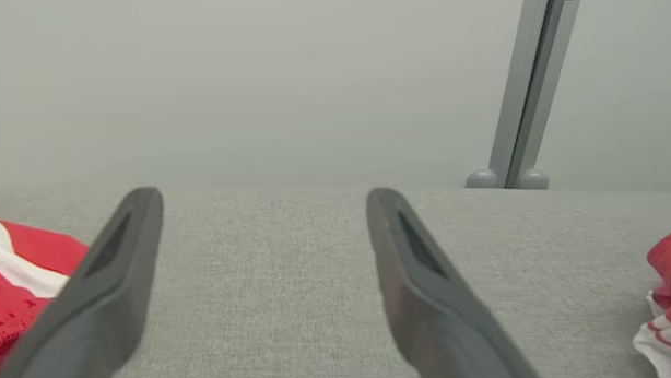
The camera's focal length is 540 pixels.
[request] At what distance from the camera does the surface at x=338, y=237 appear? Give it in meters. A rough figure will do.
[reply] 0.38 m
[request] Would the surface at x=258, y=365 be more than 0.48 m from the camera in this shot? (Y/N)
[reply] N
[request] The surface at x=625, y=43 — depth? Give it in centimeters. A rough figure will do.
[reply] 69 cm
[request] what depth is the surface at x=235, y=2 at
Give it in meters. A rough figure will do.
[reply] 0.63 m
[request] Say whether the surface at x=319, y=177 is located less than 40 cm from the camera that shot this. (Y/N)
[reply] N
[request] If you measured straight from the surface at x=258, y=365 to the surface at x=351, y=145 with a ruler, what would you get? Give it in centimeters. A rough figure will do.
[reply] 50 cm
